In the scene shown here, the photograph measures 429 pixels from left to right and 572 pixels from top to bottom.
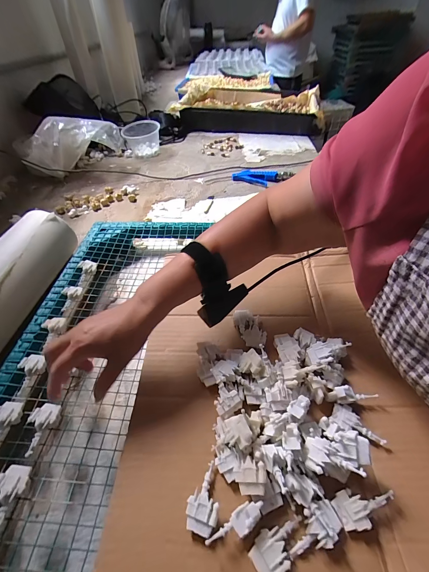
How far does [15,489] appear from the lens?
254 millimetres

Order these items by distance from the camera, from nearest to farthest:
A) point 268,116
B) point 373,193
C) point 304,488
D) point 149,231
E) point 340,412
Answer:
point 373,193
point 304,488
point 340,412
point 149,231
point 268,116

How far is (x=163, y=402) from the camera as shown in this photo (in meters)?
0.323

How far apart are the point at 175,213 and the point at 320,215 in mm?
519

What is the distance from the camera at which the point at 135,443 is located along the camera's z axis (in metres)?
0.291

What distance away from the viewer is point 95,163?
0.981 m

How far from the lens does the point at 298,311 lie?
0.403 metres

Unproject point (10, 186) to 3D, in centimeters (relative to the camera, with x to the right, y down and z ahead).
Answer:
(-66.7, -32.3, 85.3)

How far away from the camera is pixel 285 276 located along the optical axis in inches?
17.45

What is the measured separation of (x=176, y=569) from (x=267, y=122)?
4.261 feet

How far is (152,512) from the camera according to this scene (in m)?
0.247

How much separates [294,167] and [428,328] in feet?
2.719

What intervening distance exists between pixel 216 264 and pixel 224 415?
0.570 ft

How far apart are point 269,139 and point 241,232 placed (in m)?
0.958

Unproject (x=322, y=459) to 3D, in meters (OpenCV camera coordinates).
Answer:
(0.101, 0.162, 0.245)

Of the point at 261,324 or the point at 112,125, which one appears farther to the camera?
the point at 112,125

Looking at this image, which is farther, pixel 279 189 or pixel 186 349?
pixel 186 349

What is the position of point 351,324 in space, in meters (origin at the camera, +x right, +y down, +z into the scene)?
(0.200, 0.057, 0.381)

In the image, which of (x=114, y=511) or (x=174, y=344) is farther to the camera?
(x=174, y=344)

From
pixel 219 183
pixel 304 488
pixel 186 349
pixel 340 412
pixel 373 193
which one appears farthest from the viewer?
pixel 219 183

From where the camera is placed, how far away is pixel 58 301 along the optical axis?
1.416 ft

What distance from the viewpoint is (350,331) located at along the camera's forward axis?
1.235 feet

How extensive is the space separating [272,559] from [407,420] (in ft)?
0.663
